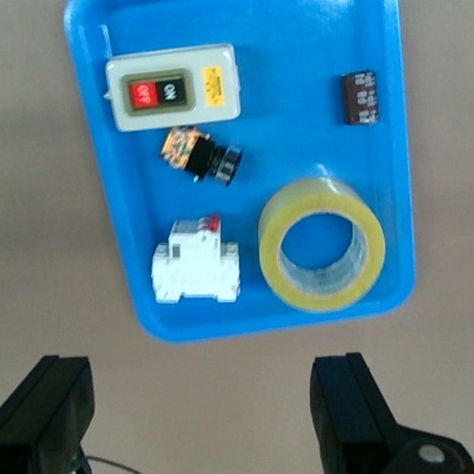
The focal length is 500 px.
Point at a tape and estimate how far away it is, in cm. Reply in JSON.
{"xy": [328, 289], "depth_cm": 45.9}
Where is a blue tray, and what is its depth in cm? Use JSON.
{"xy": [305, 9], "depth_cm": 41.6}
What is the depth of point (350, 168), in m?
0.461
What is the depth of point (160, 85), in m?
0.385
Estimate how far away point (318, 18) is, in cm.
41.8
